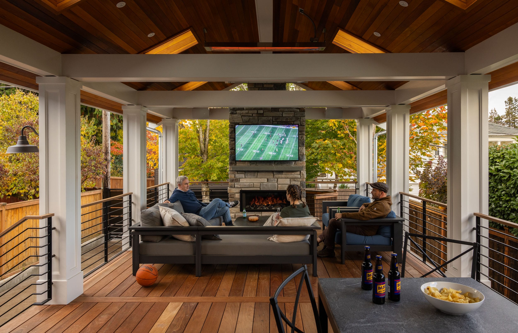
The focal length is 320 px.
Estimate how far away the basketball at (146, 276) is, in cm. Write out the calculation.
Opposite edges: (146, 264), (146, 286)
Real size ~ 25.1 cm
Size in pixels = 286 - 264 = 22 px
Depth = focal length * real size / size in pixels = 320 * 25.1 / 22 = 365.1 cm
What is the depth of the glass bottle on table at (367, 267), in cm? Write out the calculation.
Opposite edges: (367, 245), (367, 290)
Real size ~ 24.8 cm
Size in pixels = 290 - 245 = 45 px
Depth = focal length * real size / size in pixels = 320 * 24.8 / 45 = 176.4 cm
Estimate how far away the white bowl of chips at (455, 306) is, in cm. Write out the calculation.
Opposite edges: (420, 288), (483, 301)
Real size ~ 31.6 cm
Size in pixels = sqrt((483 - 420)**2 + (301 - 288)**2) = 64 px
Depth = focal length * real size / size in pixels = 320 * 31.6 / 64 = 158.0 cm
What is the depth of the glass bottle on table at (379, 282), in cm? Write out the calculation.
Opposite edges: (379, 255), (379, 304)
Real size ~ 25.0 cm
Size in pixels = 304 - 255 = 49 px
Depth = focal length * real size / size in pixels = 320 * 25.0 / 49 = 163.3 cm
